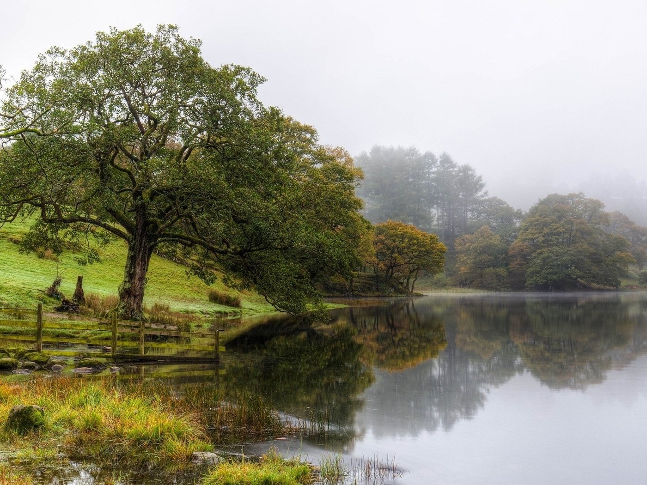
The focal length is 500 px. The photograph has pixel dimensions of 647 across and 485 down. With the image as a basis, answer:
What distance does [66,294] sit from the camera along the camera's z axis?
91.8 feet

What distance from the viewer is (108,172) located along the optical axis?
2220cm

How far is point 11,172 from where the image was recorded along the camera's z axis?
1975 centimetres

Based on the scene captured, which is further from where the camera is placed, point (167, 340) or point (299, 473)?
point (167, 340)

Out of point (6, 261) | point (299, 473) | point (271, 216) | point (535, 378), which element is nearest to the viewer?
point (299, 473)

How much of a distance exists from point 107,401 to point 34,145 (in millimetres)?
8475

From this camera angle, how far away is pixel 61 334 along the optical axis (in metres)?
20.2

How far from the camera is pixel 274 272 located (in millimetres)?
23531

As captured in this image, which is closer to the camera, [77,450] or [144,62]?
[77,450]

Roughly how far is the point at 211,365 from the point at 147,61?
1356 centimetres

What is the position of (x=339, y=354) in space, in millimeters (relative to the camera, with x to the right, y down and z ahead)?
(732, 5125, 23078)

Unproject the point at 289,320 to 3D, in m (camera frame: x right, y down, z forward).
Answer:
(-2.64, 6.17, 39.59)

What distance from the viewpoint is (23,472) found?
7375mm

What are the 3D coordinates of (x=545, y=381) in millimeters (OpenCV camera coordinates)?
(7940, 4965, 17969)

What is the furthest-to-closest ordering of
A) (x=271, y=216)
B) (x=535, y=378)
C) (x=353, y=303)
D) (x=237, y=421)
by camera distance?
(x=353, y=303), (x=271, y=216), (x=535, y=378), (x=237, y=421)

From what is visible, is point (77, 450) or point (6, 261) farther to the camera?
point (6, 261)

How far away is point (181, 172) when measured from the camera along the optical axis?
20688mm

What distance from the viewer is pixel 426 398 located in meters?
15.3

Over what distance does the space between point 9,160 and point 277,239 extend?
10987mm

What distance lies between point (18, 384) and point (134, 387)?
2711mm

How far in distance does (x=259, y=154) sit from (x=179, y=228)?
19.5 ft

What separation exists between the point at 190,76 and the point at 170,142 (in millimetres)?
16122

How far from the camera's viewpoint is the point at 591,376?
1861 cm
